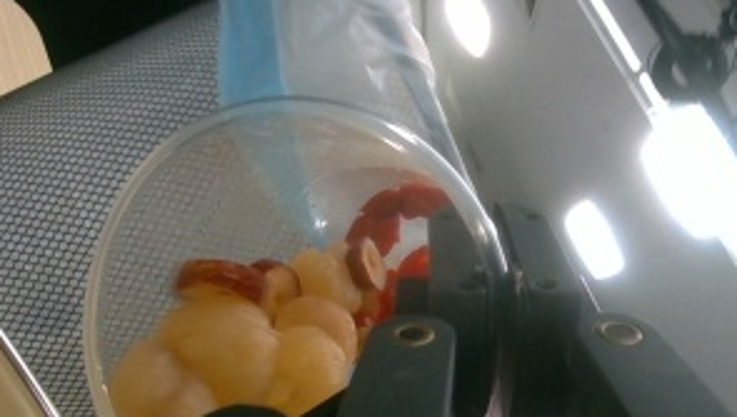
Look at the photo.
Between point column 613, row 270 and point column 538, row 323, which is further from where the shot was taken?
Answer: Point column 613, row 270.
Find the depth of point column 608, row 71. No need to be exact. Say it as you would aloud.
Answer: Three hundred thirty-three centimetres.
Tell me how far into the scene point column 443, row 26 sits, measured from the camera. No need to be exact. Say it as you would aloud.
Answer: Four hundred eleven centimetres.
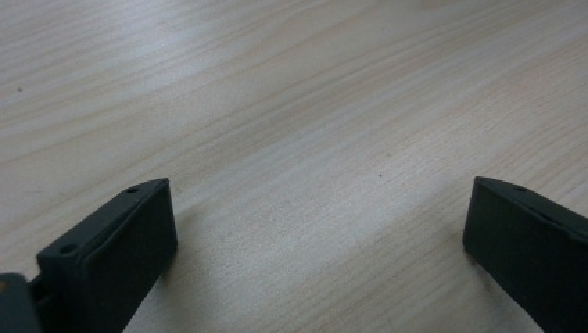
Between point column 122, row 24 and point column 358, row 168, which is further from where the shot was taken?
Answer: Point column 122, row 24.
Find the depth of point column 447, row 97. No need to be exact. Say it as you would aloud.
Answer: Thirteen centimetres.
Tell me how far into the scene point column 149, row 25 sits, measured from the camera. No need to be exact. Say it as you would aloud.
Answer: Seventeen centimetres.
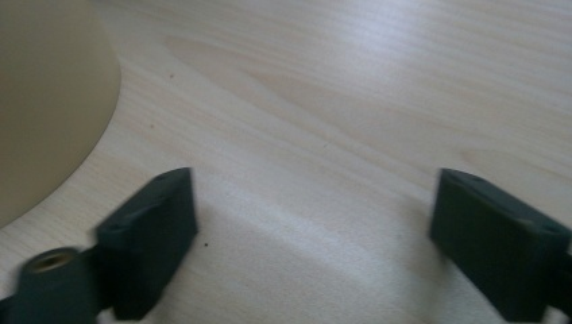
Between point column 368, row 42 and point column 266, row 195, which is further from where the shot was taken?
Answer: Point column 368, row 42.
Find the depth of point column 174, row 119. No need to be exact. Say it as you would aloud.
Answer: Thirteen centimetres.
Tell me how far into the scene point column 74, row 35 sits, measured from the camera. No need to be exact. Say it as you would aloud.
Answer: Eleven centimetres.
